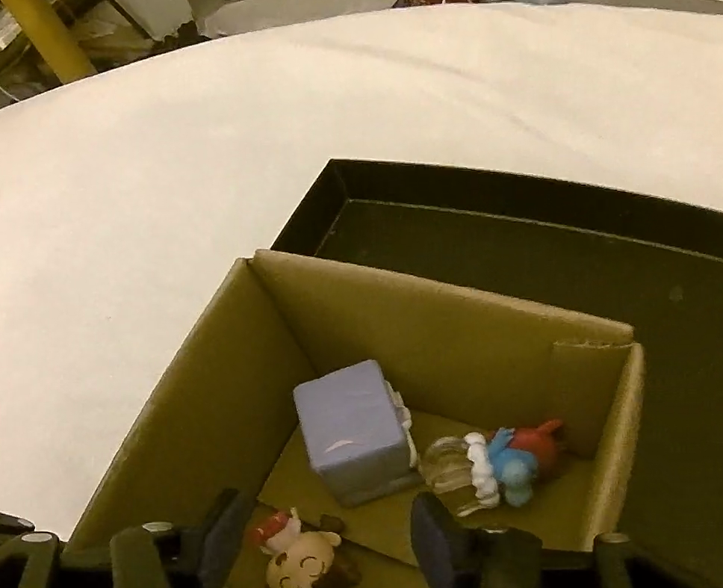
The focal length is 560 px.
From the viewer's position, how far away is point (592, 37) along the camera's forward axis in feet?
1.31

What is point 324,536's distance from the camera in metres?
0.21

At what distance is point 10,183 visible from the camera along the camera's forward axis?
1.828 feet

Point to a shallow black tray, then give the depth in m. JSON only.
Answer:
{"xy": [535, 205], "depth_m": 0.304}

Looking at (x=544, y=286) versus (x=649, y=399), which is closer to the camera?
(x=649, y=399)

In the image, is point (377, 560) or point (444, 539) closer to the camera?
point (444, 539)

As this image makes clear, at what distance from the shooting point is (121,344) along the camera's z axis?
353mm

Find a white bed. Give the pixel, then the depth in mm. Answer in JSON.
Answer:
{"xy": [160, 190], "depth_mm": 438}

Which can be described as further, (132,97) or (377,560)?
(132,97)

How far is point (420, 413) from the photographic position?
241mm

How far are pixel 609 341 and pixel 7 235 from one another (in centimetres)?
55.5

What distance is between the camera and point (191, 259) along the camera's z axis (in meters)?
0.38

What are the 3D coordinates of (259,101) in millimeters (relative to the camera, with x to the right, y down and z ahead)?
(-87, -172, 469)

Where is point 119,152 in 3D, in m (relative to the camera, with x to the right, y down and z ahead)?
(-0.234, -0.146, 0.501)

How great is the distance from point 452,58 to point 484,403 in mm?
320

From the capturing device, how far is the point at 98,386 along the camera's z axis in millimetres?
338

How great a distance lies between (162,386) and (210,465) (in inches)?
1.74

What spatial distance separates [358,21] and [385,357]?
1.331ft

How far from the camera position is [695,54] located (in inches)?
14.17
